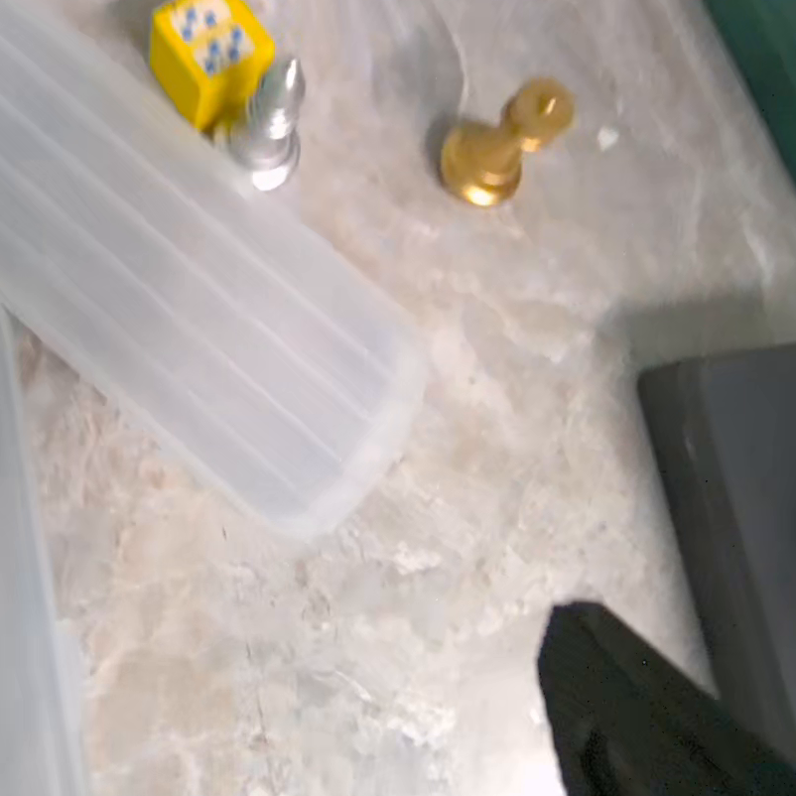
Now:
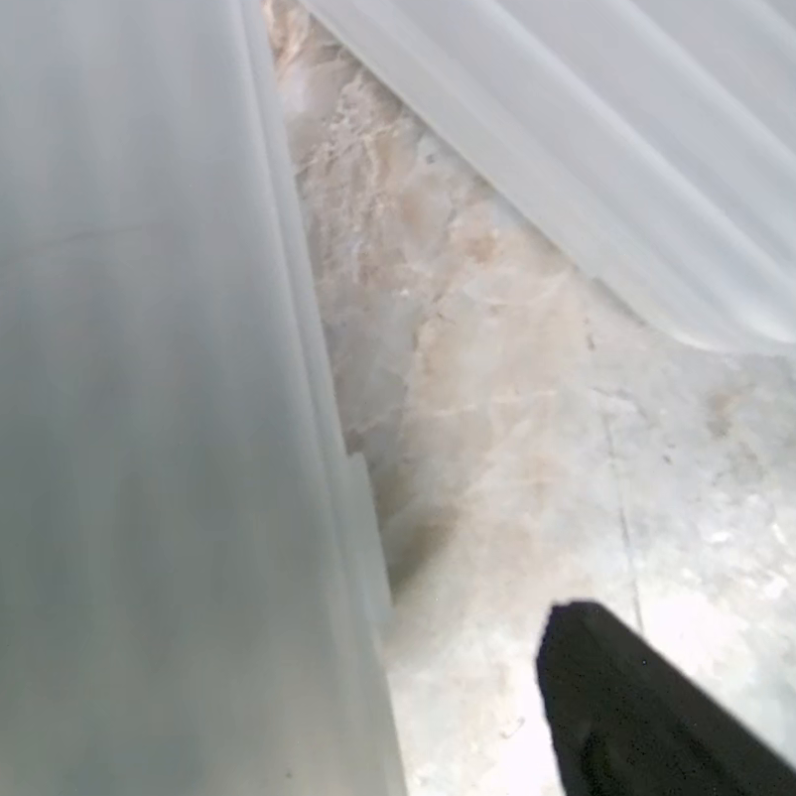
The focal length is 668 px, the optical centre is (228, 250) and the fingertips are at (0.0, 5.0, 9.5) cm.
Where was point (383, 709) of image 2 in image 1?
out of view
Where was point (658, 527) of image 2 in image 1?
[270, 649]
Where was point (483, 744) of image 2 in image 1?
out of view
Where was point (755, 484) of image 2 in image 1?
[326, 615]
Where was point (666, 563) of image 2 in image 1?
[276, 673]
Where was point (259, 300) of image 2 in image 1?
[10, 524]
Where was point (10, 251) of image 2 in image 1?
out of view
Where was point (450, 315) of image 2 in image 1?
[139, 522]
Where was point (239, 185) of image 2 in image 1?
[0, 454]
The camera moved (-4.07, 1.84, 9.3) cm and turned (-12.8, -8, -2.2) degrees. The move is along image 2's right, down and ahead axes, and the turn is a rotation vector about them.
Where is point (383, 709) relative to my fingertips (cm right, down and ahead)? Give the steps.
In image 1: out of view, so can't triangulate
Depth ≈ 11.7 cm
Right of the camera ≈ 2.7 cm
Down from the camera ≈ 7.5 cm
Offset = (right, down, depth) − fingertips = (2.7, 7.5, 11.7) − (0.0, 5.0, 9.5) = (2.7, 2.5, 2.2) cm
Between the fingers? no
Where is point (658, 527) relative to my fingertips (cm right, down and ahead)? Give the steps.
In image 1: (270, 649)
Lens distortion: small
Without the rotation = (270, 649) rotated by (12.8, 8, 2.2) degrees = (345, 475)
Shift in x = 345 − 658 = -313 px
Pixels from centre = 345 − 228 = 117 px
Depth = (focal length × move right − pixels from centre × move ahead) ÷ shift = (668 × (-4.07) − 117 × 9.3) ÷ (-313) = (-2718.76 − 1088.1) ÷ (-313) = -3806.86 ÷ (-313) = 12.2 cm
Right of the camera ≈ 7.9 cm
Down from the camera ≈ 4.7 cm
Offset = (right, down, depth) − fingertips = (7.9, 4.7, 12.2) − (0.0, 5.0, 9.5) = (7.9, -0.3, 2.7) cm
Between the fingers? no
